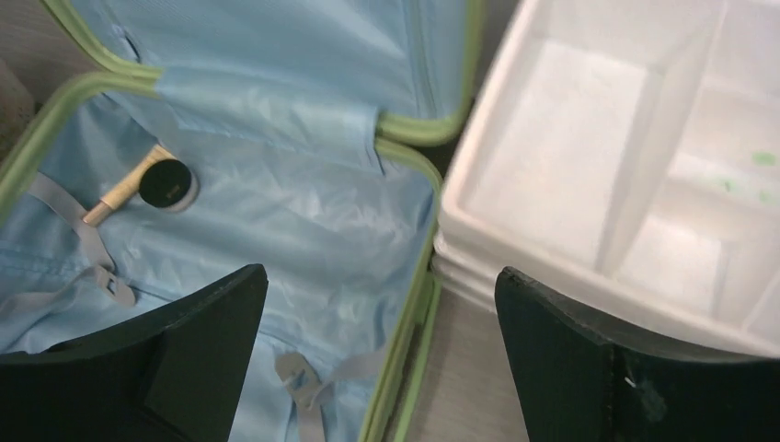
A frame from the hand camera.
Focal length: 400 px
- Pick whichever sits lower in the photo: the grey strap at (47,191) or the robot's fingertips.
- In the photo, the robot's fingertips appear lower than the grey strap at (47,191).
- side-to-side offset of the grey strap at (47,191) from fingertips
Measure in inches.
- Close to 13.9 inches left.
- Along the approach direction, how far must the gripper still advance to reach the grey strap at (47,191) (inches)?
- 8.4 inches or so.
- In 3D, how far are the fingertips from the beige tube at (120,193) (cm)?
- The beige tube at (120,193) is 44.5 centimetres away.
